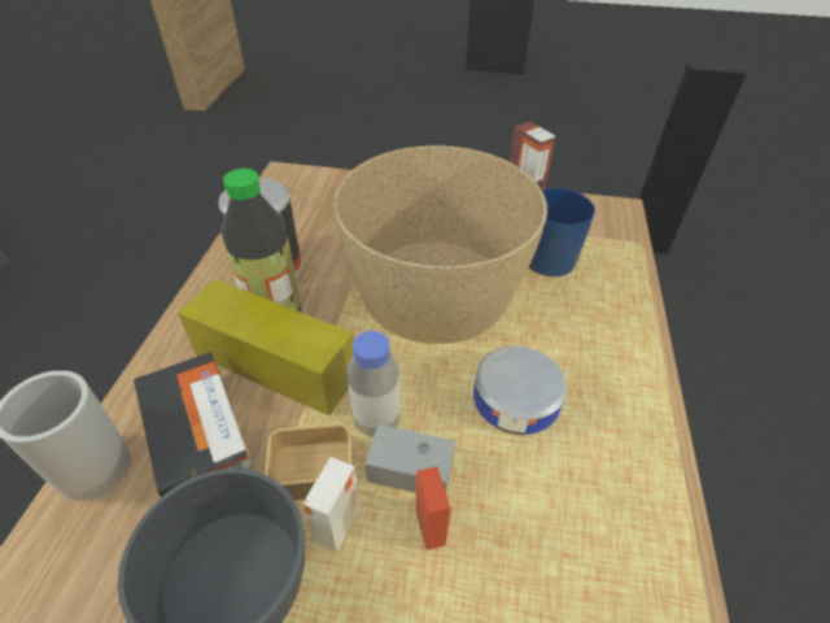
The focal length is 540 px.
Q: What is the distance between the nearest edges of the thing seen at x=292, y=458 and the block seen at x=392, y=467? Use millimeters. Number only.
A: 11
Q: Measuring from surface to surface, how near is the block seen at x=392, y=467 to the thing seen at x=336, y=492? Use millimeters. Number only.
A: 22
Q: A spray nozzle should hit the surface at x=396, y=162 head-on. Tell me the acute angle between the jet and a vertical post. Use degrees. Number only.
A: 86
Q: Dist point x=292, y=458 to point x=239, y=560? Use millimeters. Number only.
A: 91
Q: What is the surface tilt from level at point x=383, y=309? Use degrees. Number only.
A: 77
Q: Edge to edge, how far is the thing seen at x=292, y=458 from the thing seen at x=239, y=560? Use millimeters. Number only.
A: 7
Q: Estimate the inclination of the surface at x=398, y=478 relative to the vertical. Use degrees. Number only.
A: 1
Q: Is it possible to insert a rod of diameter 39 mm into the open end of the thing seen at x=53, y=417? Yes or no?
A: Yes.
